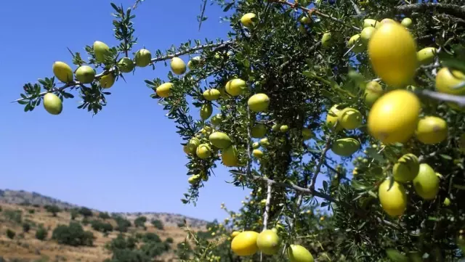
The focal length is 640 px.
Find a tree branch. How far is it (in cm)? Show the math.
Pixel: (153, 62)
Edge pixels: (14, 101), (232, 40)
Size in pixels = √((232 − 14)² + (101 − 40)²) = 226 px
Physical size ≈ 30.0 cm
Depth = focal length × physical size ÷ size in pixels = 640 × 30.0 ÷ 226 = 85.0 cm
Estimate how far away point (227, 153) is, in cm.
75.6
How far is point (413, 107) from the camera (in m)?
0.479
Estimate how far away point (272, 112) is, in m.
0.855
